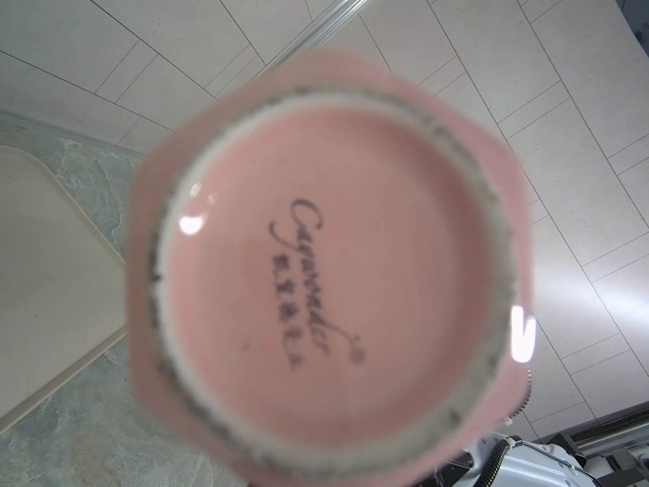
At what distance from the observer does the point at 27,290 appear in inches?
11.30

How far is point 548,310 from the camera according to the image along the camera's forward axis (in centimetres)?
63.9

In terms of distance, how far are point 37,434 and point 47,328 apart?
0.10m

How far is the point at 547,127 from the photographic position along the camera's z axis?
0.61 metres

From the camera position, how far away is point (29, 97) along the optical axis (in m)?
0.40

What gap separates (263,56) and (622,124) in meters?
0.77

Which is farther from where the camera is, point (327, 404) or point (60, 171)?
point (60, 171)

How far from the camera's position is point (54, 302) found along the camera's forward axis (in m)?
0.30

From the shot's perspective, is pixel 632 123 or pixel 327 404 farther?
pixel 632 123

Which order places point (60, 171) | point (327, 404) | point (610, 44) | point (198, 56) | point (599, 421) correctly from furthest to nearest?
point (599, 421)
point (610, 44)
point (198, 56)
point (60, 171)
point (327, 404)

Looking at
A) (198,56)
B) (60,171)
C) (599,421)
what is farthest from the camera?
(599,421)

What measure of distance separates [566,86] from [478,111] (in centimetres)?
17.3

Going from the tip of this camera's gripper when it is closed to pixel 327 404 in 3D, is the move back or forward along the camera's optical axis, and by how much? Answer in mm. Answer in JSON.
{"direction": "back", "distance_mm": 29}

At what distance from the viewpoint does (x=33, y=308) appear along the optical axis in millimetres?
283

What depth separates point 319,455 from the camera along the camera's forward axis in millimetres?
60

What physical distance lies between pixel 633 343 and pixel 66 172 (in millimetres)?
1160

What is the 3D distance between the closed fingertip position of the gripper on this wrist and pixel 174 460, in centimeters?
36.0

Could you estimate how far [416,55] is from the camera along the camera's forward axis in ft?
2.08

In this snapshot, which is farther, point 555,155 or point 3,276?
point 555,155

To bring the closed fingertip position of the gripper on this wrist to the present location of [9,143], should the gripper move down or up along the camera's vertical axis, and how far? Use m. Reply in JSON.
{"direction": "up", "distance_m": 0.183}

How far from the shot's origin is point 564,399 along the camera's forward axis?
0.65 metres

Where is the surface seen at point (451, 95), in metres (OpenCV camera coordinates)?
(0.284, -0.308, 0.633)

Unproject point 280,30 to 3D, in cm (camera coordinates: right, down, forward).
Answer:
(-9.4, -41.9, 59.0)

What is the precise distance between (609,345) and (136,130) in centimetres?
113.0

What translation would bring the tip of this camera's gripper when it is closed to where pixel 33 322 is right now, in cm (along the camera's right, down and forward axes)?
(-30.8, 2.4, 18.4)

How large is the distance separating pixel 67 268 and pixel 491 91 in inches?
32.47

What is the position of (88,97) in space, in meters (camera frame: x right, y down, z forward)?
(-0.395, -0.228, 0.454)
